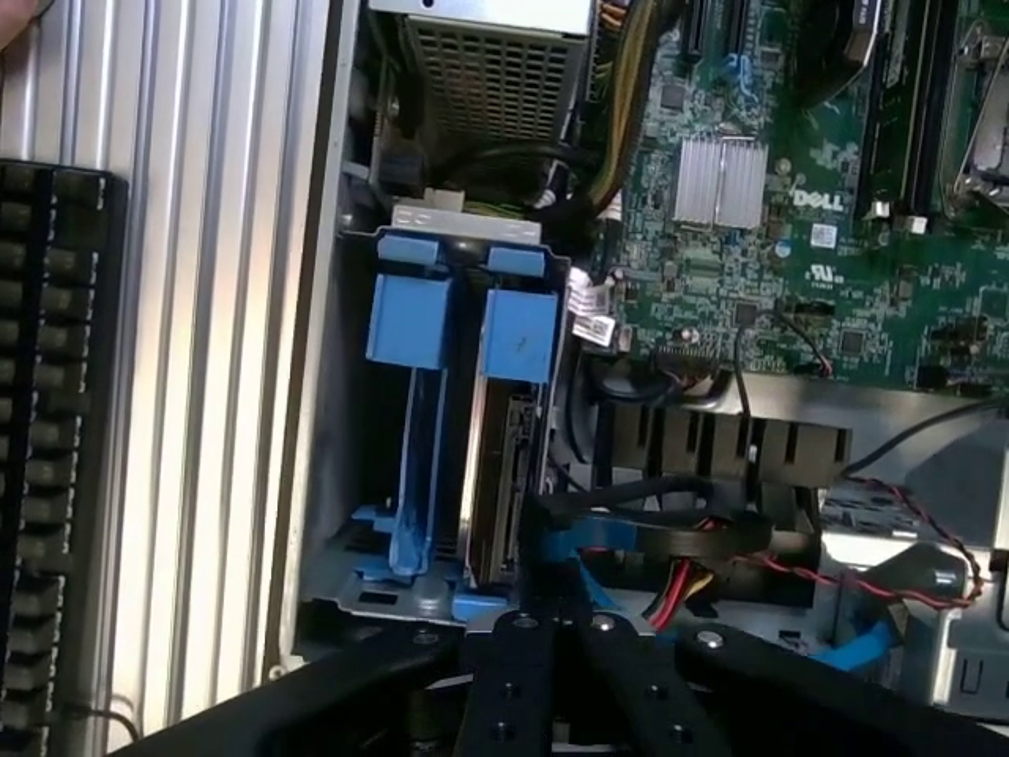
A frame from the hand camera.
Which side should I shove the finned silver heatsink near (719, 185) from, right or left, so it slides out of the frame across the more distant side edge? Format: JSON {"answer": "right"}
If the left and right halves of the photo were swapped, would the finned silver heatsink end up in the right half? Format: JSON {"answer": "no"}
